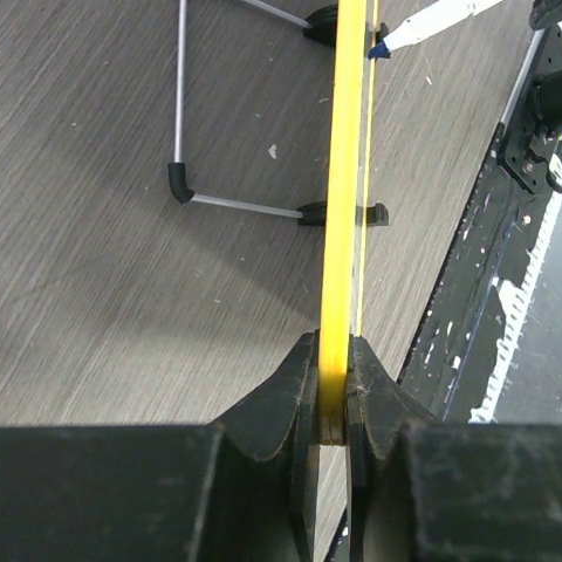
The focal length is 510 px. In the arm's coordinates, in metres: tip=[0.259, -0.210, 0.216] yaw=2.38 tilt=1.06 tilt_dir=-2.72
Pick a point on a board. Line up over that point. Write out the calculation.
Board: pixel (350, 26)
Going straight down, the gripper lands at: (151, 330)
Offset right in the image ≈ -0.020 m (measured in the arm's xy plane; from this camera angle, the point appears right of the landing spot)
Offset up in the image ≈ 0.072 m
Image right, in the arm's axes = (cos(yaw), sin(yaw)) = (cos(2.38), sin(2.38)) = (-0.724, 0.690)
Image up, in the arm's axes = (-sin(yaw), cos(yaw)) = (-0.690, -0.724)
Move = offset right × image right + offset up × image up = -0.020 × (-0.724, 0.690) + 0.072 × (-0.690, -0.724) = (-0.035, -0.066) m
New position = tip + move = (0.259, -0.210) + (-0.035, -0.066) = (0.224, -0.276) m
Distance to move = √((-0.035)² + (-0.066)²) = 0.075 m
Lined up before moving (within 0.02 m)? 0.075 ≥ 0.02, so no
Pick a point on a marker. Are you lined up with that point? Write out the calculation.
Marker: pixel (419, 22)
Going straight down, the gripper lands at: (151, 330)
Offset right in the image ≈ 0.024 m
Offset up in the image ≈ 0.101 m
Image right, in the arm's axes = (cos(yaw), sin(yaw)) = (cos(2.38), sin(2.38)) = (-0.724, 0.690)
Image up, in the arm's axes = (-sin(yaw), cos(yaw)) = (-0.690, -0.724)
Move = offset right × image right + offset up × image up = 0.024 × (-0.724, 0.690) + 0.101 × (-0.690, -0.724) = (-0.087, -0.057) m
New position = tip + move = (0.259, -0.210) + (-0.087, -0.057) = (0.172, -0.267) m
Distance to move = √((-0.087)² + (-0.057)²) = 0.104 m
Lined up (within 0.02 m)? 0.104 ≥ 0.02, so no
